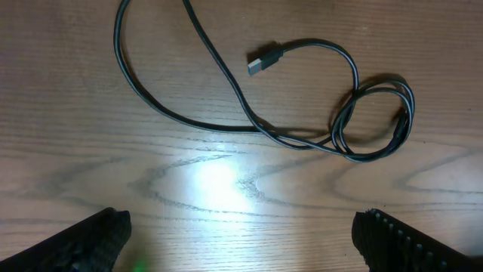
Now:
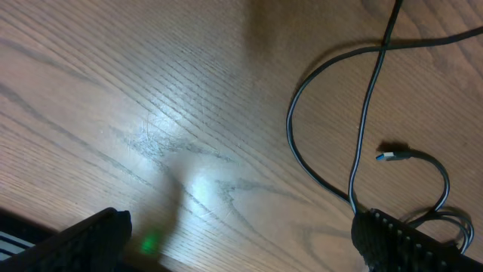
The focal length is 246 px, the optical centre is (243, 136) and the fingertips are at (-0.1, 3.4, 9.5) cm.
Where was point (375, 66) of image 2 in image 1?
out of view
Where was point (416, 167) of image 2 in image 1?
[300, 58]
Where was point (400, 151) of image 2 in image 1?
[266, 53]
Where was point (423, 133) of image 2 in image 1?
[281, 21]
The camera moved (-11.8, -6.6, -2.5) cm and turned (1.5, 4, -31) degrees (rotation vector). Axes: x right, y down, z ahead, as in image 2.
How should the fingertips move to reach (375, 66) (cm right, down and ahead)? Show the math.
Match in image 1: out of view, so can't triangulate
Depth ≈ 22.1 cm
Right of the camera = (x - centre x) * depth / focal length = (375 - 243) * 22.1 / 246 = 11.9 cm
Down from the camera = (y - centre y) * depth / focal length = (66 - 136) * 22.1 / 246 = -6.3 cm
From the fingertips = (right, down, depth) - fingertips = (11.9, -6.3, 22.1) - (-0.1, 3.4, 9.5) = (12.0, -9.7, 12.6) cm
Is that point where the fingertips would close? no
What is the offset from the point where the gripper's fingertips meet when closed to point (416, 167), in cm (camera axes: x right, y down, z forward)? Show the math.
Match in image 1: (300, 58)
Lens distortion: small
Without the rotation = (300, 58) rotated by (-1.5, -4, 31) degrees = (312, 101)
Disparity in x = 312 - 416 = -104 px
Pixels from centre = 312 - 243 = 69 px
Depth = (focal length * move right - pixels from centre * move ahead) / disparity = (246 * (-11.8) - 69 * (-2.5)) / (-104) = (-2902.8 - (-172.5)) / (-104) = -2730.3 / (-104) = 26.3 cm
Right of the camera ≈ 18.7 cm
Down from the camera ≈ 3.3 cm
From the fingertips = (right, down, depth) - fingertips = (18.7, 3.3, 26.3) - (-0.1, 3.4, 9.5) = (18.8, -0.1, 16.8) cm
Is that point where the fingertips would close? no
